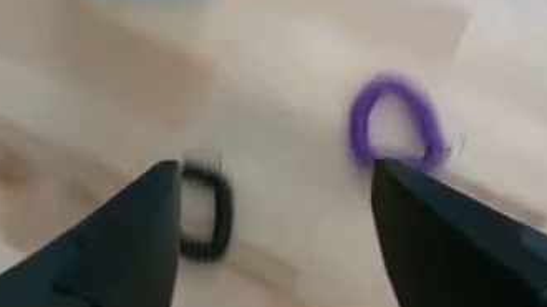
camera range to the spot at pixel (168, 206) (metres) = 0.088
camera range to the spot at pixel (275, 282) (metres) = 0.269
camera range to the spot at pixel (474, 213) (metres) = 0.085
